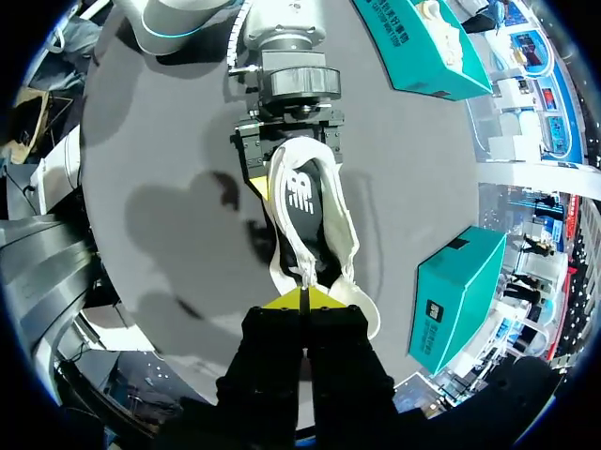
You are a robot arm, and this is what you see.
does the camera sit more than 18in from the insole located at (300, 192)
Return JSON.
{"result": false}
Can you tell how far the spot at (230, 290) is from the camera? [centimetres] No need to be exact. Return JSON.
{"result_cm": 29}
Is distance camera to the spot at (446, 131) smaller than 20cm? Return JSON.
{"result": false}
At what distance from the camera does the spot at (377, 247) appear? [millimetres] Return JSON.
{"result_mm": 356}
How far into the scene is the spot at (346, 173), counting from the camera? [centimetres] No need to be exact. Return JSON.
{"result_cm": 31}
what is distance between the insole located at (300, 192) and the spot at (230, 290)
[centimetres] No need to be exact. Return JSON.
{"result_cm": 19}
